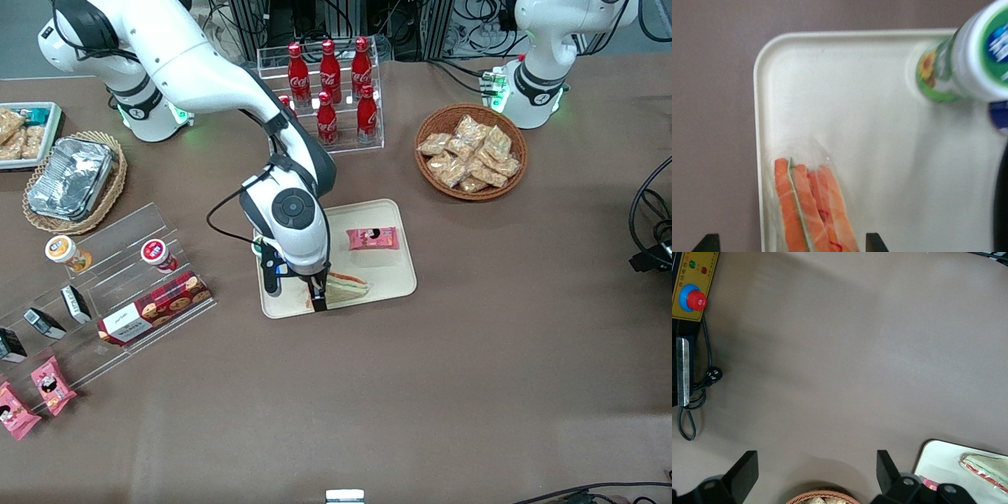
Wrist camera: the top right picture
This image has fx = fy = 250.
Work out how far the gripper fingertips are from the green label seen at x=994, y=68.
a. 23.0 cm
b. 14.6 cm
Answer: b
